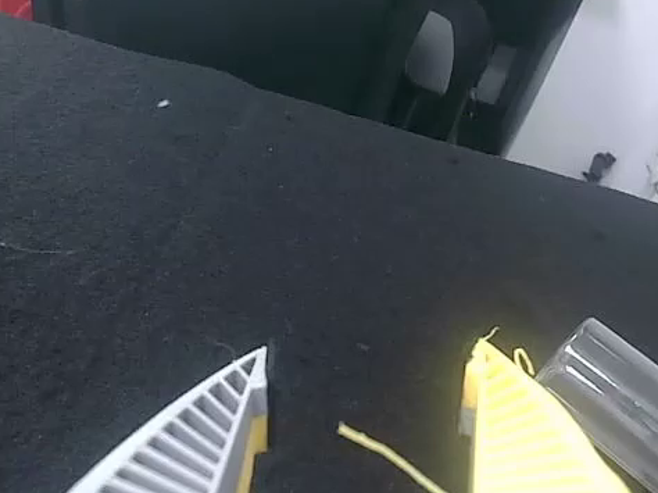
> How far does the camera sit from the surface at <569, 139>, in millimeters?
1803
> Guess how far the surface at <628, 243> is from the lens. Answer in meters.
0.398
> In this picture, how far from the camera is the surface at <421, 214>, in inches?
14.5
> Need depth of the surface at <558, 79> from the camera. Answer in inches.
70.2
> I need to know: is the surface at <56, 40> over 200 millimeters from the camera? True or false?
True.
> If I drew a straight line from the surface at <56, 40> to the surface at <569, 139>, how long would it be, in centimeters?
163.8
